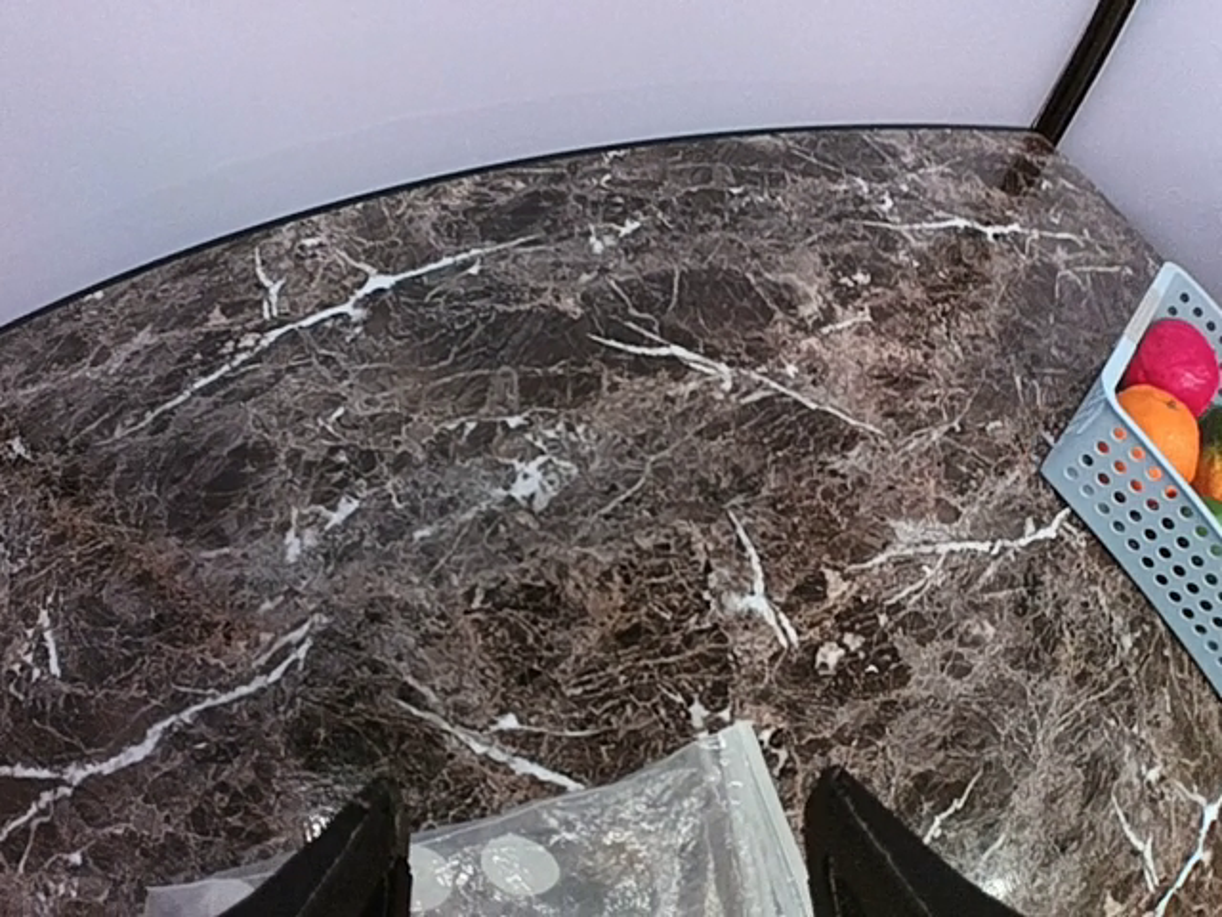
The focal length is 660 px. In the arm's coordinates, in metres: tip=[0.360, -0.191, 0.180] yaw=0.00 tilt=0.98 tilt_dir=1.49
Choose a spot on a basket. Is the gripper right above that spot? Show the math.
Basket: at (1114, 478)
Spot straight below the gripper: (563, 819)
Error right in the picture: about 0.299 m
Error up in the picture: about 0.136 m
Picture right, in the arm's axes = (cos(yaw), sin(yaw)) = (cos(0.00), sin(0.00)) = (1.000, 0.000)
Picture up, in the arm's axes = (-sin(yaw), cos(yaw)) = (0.000, 1.000)
Move = error right * picture right + error up * picture up = 0.299 * (1.000, 0.000) + 0.136 * (0.000, 1.000) = (0.299, 0.136) m
Goal = tip + move = (0.360, -0.191) + (0.299, 0.136) = (0.659, -0.055) m
Distance to move = sqrt(0.299^2 + 0.136^2) = 0.328 m
Lined up (within 0.02 m)? 0.328 >= 0.02, so no
